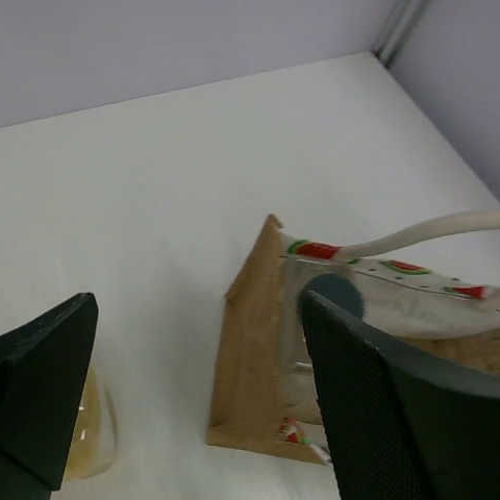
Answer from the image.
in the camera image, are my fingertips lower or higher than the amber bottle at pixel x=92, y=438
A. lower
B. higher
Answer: B. higher
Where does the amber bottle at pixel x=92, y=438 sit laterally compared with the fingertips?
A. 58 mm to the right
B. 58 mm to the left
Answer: B. 58 mm to the left
